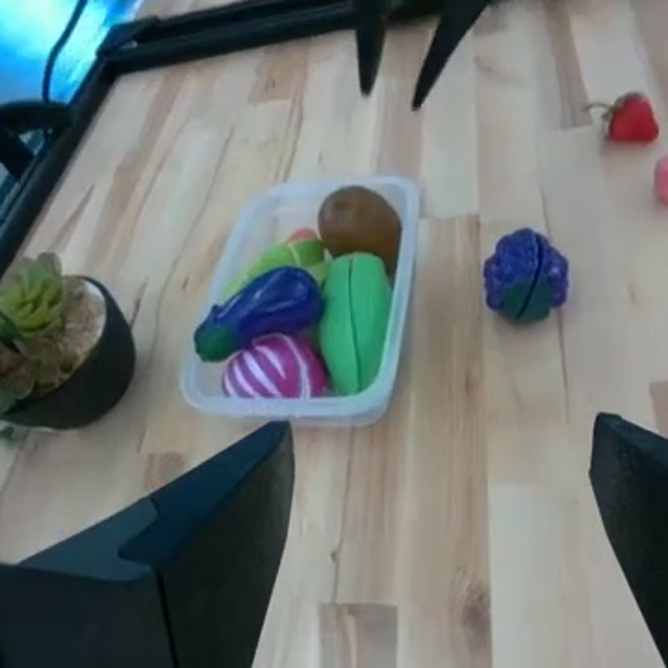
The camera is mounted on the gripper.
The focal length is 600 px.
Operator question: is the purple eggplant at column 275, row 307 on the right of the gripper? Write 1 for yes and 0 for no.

0

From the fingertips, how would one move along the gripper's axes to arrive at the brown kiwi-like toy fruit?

1 inch left, then 0 inches up, then 11 inches forward

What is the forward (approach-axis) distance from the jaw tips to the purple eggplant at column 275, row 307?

~9 inches

